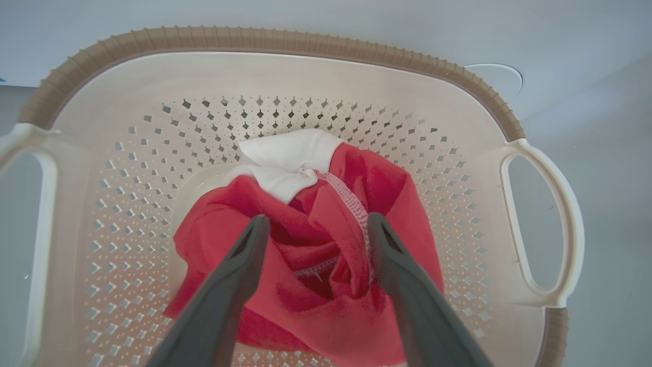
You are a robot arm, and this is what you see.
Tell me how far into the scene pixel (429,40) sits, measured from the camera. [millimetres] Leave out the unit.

197

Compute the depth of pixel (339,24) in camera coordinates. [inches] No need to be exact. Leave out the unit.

7

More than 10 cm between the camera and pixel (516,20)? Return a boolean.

True

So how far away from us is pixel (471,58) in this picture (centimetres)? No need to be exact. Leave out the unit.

22

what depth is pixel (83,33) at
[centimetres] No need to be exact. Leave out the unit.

17

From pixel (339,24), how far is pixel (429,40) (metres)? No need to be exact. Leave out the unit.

0.08

